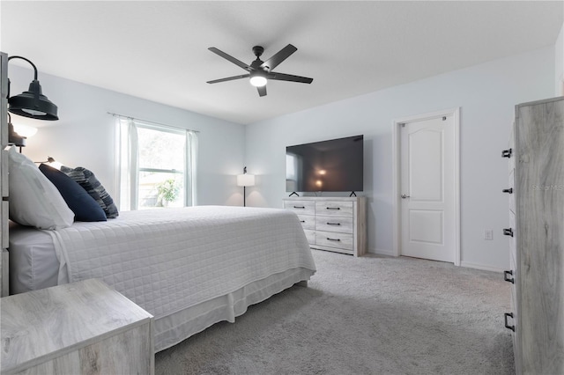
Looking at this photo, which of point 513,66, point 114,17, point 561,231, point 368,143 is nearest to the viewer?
point 561,231

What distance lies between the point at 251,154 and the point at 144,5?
380 centimetres

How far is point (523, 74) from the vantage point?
292 centimetres

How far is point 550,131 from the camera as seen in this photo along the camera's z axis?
1088 millimetres

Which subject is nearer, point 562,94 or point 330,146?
point 562,94

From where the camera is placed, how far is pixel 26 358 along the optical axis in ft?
2.07

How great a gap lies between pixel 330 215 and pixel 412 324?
2.28 metres

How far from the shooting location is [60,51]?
2.83 meters

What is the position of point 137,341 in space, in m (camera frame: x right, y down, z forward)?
(-0.45, 0.48, 0.81)

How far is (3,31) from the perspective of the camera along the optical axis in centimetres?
245

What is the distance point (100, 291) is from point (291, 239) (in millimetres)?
1649

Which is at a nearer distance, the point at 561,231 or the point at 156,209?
the point at 561,231

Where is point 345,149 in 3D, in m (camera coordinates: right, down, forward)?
(1.01, -0.61, 4.15)

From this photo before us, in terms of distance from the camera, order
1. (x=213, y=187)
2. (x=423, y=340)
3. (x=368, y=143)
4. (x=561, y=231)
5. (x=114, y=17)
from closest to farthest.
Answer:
(x=561, y=231)
(x=423, y=340)
(x=114, y=17)
(x=368, y=143)
(x=213, y=187)

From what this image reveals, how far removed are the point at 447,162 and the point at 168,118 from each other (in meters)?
4.48

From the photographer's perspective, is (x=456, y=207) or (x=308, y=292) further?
(x=456, y=207)

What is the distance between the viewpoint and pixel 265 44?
271 cm

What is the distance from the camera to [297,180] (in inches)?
188

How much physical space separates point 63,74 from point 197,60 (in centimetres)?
189

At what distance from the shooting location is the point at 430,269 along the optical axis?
3.13 metres

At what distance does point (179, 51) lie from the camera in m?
2.85

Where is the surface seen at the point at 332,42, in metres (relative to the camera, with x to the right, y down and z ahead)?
(0.52, -1.49, 2.68)

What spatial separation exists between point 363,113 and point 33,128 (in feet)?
14.3
